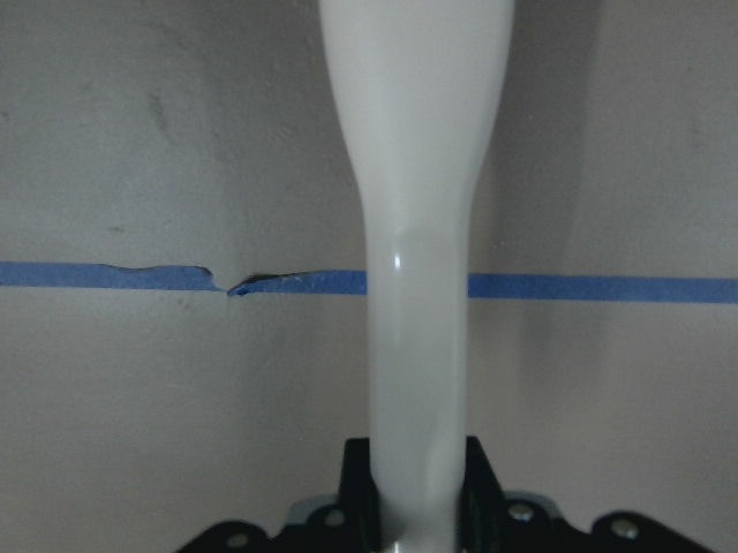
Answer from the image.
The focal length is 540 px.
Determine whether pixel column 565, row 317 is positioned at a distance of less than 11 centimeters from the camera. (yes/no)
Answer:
No
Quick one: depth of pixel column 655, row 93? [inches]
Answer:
6.2
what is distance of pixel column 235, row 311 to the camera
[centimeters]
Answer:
20.0
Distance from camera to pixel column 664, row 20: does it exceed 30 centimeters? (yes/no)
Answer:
No
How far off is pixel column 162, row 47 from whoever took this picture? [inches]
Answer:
6.2
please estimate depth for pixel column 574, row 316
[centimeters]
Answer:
19.5
